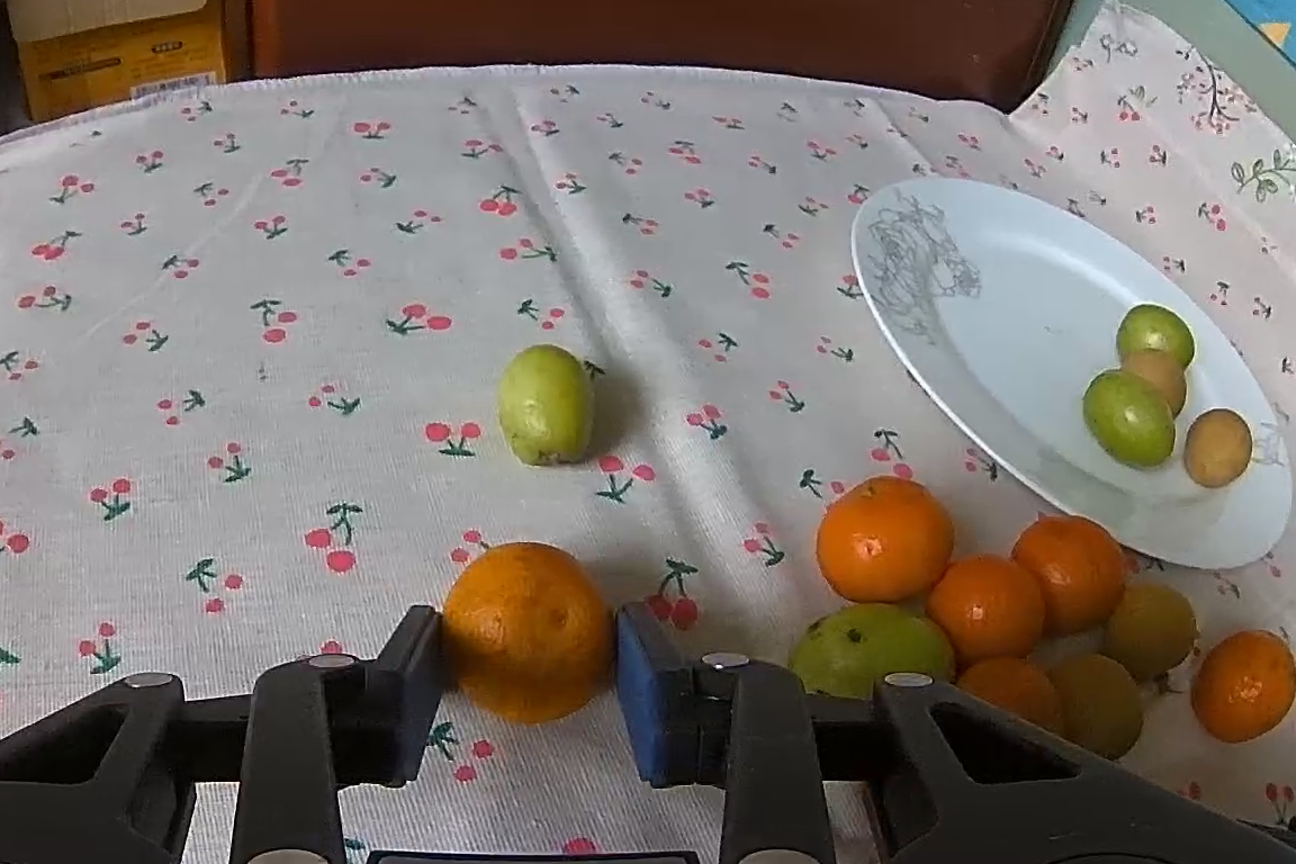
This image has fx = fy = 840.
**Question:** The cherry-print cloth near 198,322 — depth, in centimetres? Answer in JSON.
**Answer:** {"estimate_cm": 23.1}

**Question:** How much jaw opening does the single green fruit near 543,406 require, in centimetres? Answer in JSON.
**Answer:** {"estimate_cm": 2.4}

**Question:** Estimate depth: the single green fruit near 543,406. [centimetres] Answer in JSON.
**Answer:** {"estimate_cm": 20.2}

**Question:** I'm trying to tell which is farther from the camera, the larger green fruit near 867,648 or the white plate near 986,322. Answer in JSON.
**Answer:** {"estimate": "white plate"}

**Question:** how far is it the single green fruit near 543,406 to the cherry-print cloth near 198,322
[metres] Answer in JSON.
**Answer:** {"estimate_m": 0.108}

